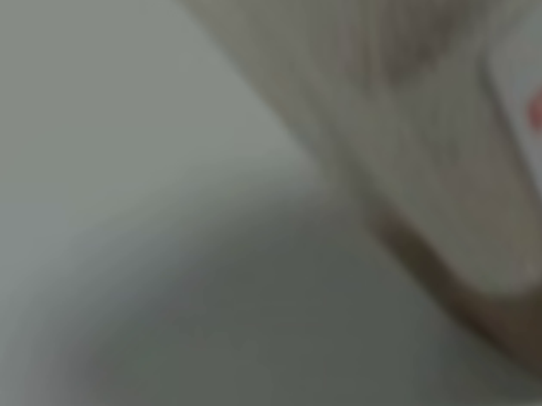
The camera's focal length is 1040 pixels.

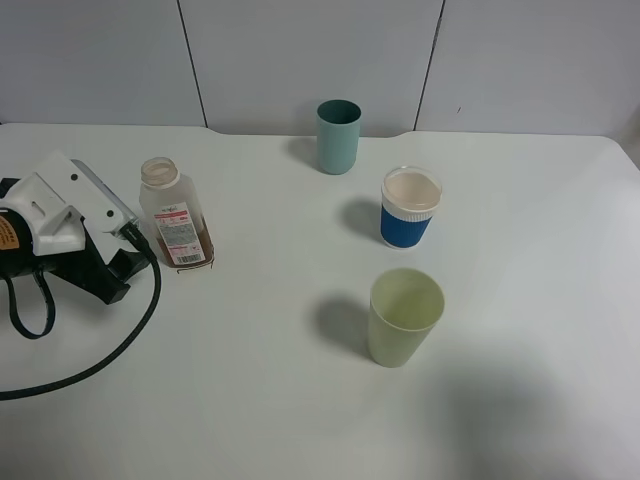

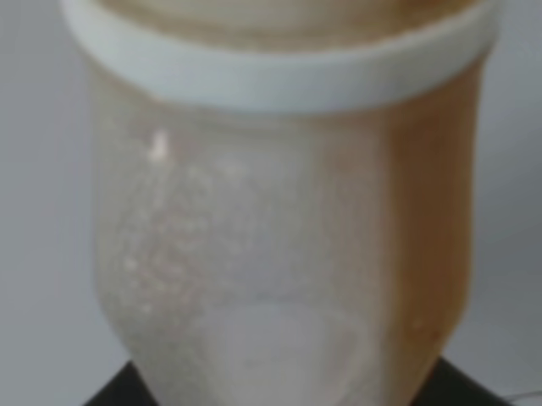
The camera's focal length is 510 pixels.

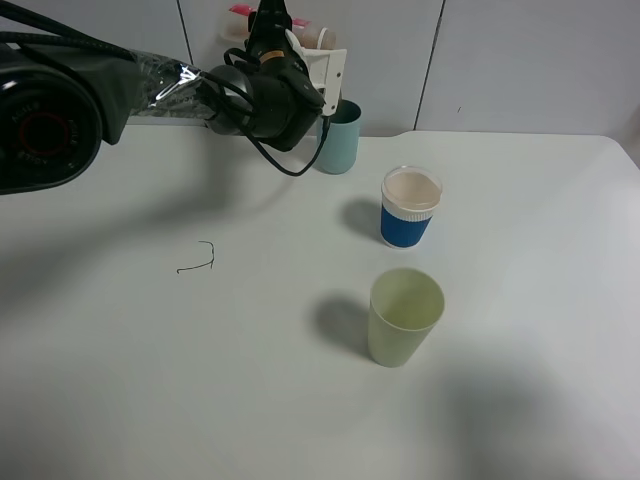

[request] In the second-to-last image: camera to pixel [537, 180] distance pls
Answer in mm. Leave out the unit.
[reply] 198
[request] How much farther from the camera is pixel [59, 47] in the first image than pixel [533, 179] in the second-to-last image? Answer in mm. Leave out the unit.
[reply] 37
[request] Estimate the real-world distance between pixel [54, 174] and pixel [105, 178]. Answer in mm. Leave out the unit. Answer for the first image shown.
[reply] 13
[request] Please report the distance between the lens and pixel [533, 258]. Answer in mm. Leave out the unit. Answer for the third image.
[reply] 202
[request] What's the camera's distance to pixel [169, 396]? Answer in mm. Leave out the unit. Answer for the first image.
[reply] 186
